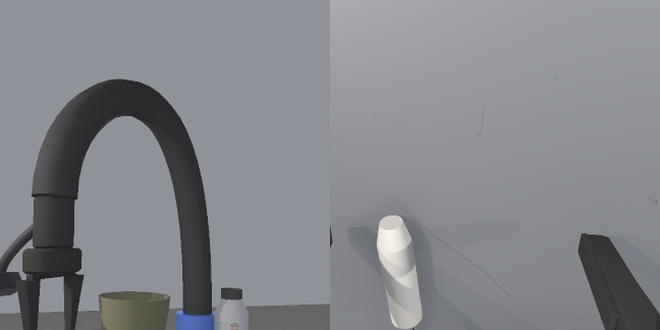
need distance the point at (526, 141) to the plug seen at (398, 272)
~5.2 centimetres

What distance is the point at (512, 178) from the camera at?
About 11.8 centimetres from the camera.

Which is nearest the camera out of the point at (580, 16) and the point at (359, 288)?
The point at (580, 16) is in front.

What's the camera's distance to the plug seen at (398, 272)?
Looks like 12.0 centimetres.

The point at (343, 318) further away than the point at (526, 141)? (Y/N)
Y

